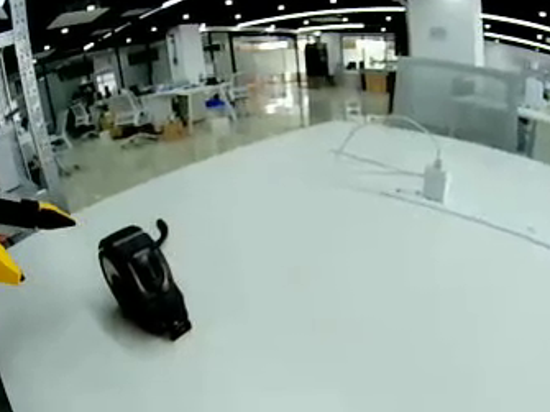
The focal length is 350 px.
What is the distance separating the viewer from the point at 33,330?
0.287 meters

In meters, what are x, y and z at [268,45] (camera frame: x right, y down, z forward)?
(-0.061, -2.724, 5.427)

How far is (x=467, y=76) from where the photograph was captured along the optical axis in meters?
0.993

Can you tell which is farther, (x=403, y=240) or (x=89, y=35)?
(x=89, y=35)

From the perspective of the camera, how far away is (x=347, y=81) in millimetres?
5533

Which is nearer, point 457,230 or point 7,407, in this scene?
point 7,407

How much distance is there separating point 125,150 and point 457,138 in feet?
12.488

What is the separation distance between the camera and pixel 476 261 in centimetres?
36.4

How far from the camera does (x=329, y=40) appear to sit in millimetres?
5401

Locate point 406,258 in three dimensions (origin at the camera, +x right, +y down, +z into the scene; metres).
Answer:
(0.151, 0.056, 0.377)

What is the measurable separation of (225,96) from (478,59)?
12.024 ft

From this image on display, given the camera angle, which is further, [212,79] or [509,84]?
[212,79]

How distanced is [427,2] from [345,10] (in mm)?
1499

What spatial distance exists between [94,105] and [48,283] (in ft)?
17.153

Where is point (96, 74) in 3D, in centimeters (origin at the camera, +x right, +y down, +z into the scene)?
(-283.8, -228.6, 491.9)

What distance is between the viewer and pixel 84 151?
4.129 m

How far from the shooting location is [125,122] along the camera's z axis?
4.456m

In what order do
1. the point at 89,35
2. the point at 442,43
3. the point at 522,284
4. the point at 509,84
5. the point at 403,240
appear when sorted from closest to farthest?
the point at 522,284, the point at 403,240, the point at 509,84, the point at 442,43, the point at 89,35

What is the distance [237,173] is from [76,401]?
534mm

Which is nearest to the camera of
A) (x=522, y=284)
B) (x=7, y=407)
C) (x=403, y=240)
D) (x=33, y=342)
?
(x=7, y=407)

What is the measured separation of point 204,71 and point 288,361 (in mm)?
5663

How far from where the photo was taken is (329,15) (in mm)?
5244

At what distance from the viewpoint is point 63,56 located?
14.914ft
